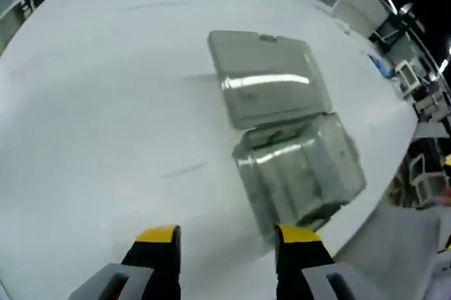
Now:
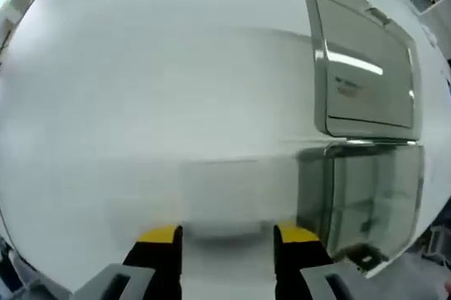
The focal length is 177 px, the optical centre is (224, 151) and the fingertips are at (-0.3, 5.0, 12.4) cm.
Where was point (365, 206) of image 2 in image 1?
[307, 176]
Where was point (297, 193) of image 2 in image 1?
[242, 180]
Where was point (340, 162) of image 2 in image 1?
[268, 148]
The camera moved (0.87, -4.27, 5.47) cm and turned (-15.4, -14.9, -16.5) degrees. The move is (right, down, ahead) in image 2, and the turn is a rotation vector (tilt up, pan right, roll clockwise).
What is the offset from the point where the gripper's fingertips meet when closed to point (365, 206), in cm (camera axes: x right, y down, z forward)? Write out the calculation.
Same point in image 1: (307, 176)
Lens distortion: too large to triangulate
Depth: about 13.7 cm
Right of the camera: about 15.0 cm
Down from the camera: about 6.0 cm
Offset = (right, down, depth) - fingertips = (15.0, 6.0, 13.7) - (-0.3, 5.0, 12.4) = (15.3, 1.0, 1.3) cm
Between the fingers? no
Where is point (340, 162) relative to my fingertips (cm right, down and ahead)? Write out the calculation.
Same point in image 1: (268, 148)
Lens distortion: noticeable, but triangulation still works here
With the camera's turn undone = (268, 148) rotated by (15.4, 14.9, 16.5) degrees = (330, 119)
Disparity in y = 119 - 162 = -43 px
Pixels from centre = 119 - 151 = -32 px
Depth = (focal length * move down - pixels from centre * move ahead) / disparity = (177 * (-4.27) - (-32) * 5.47) / (-43) = (-755.79 - (-175.04)) / (-43) = -580.75 / (-43) = 13.5 cm
Right of the camera: about 10.5 cm
Down from the camera: about 1.0 cm
Offset = (right, down, depth) - fingertips = (10.5, 1.0, 13.5) - (-0.3, 5.0, 12.4) = (10.8, -4.0, 1.1) cm
Between the fingers? no
